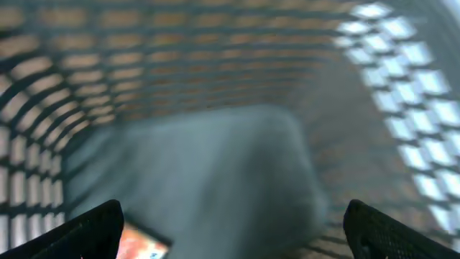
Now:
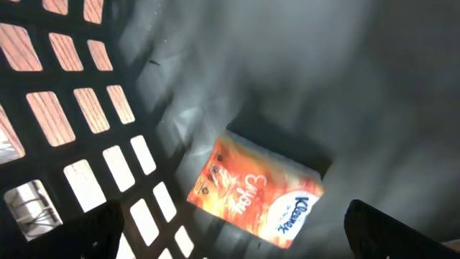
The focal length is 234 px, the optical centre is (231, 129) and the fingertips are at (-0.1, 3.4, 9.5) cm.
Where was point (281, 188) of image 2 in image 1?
[143, 248]
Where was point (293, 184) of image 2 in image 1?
[150, 247]
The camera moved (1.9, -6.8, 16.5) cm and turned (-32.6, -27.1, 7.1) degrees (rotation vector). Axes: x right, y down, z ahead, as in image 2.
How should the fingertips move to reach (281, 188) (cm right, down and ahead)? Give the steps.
Match in image 1: (143, 248)
Lens distortion: small
With the camera's turn undone = (143, 248) rotated by (32.6, 27.1, -7.1) degrees = (268, 104)
Parallax in y = 104 - 188 = -84 px
Pixels from centre = 104 - 129 = -25 px
Depth = (focal length · move down - pixels from centre · move ahead) / parallax = (234 · (-6.8) - (-25) · 16.5) / (-84) = (-1591.2 - (-412.5)) / (-84) = -1178.7 / (-84) = 14.0 cm
Right of the camera = (x - centre x) · depth / focal length = (281 - 231) · 14.0 / 234 = 3.0 cm
Down from the camera = (y - centre y) · depth / focal length = (188 - 129) · 14.0 / 234 = 3.5 cm
Offset = (right, down, depth) - fingertips = (3.0, 3.5, 14.0) - (-0.1, 3.4, 9.5) = (3.1, 0.1, 4.5) cm
Between the fingers? no
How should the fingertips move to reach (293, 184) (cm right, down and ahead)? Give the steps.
Match in image 1: (150, 247)
Lens distortion: small
With the camera's turn undone = (150, 247) rotated by (32.6, 27.1, -7.1) degrees = (274, 103)
Parallax in y = 103 - 184 = -81 px
Pixels from centre = 103 - 129 = -26 px
Depth = (focal length · move down - pixels from centre · move ahead) / parallax = (234 · (-6.8) - (-26) · 16.5) / (-81) = (-1591.2 - (-429)) / (-81) = -1162.2 / (-81) = 14.3 cm
Right of the camera = (x - centre x) · depth / focal length = (293 - 231) · 14.3 / 234 = 3.8 cm
Down from the camera = (y - centre y) · depth / focal length = (184 - 129) · 14.3 / 234 = 3.4 cm
Offset = (right, down, depth) - fingertips = (3.8, 3.4, 14.3) - (-0.1, 3.4, 9.5) = (3.9, 0.0, 4.8) cm
Between the fingers? no
